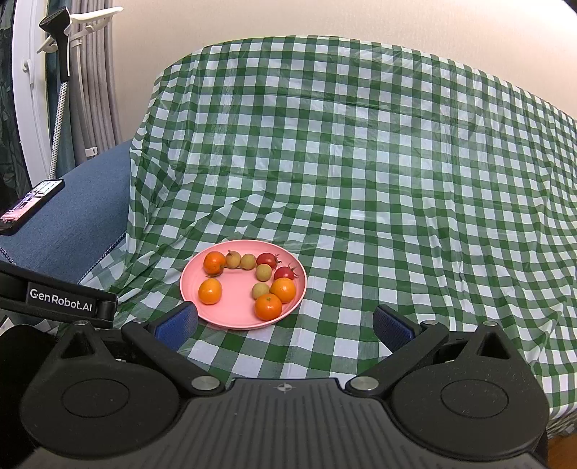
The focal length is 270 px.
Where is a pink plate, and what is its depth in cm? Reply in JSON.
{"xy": [233, 311], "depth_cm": 38.0}
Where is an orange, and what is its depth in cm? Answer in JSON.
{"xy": [283, 287], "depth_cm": 38.7}
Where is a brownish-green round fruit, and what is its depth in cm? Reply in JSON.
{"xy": [261, 289], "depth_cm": 39.4}
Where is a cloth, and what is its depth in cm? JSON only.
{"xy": [417, 183], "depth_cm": 61.3}
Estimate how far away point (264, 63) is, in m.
0.613
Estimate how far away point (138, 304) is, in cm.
36.7
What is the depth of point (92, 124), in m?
0.762
